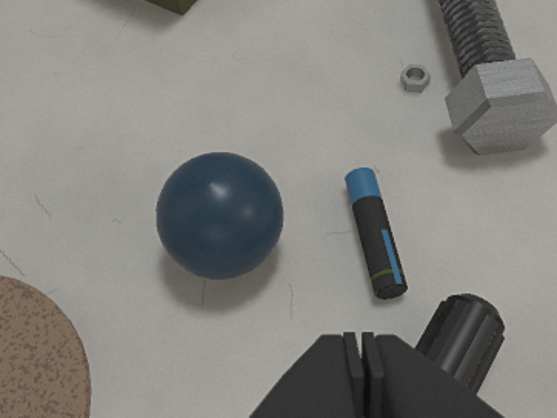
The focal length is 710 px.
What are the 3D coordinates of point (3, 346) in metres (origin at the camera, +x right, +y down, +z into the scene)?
(-0.086, 0.043, 0.226)

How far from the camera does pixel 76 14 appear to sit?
0.305 m

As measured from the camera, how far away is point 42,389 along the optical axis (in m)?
0.217

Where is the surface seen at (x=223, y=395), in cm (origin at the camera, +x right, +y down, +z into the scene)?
(-1.6, 5.5, 21.4)

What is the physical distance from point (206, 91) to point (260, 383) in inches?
4.61

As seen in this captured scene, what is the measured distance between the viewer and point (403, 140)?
9.97 inches

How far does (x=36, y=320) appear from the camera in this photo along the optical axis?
0.229 meters

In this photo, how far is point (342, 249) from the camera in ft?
0.768

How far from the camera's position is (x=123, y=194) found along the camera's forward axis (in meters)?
0.255

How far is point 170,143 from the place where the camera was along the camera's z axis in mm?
264

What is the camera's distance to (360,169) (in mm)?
237
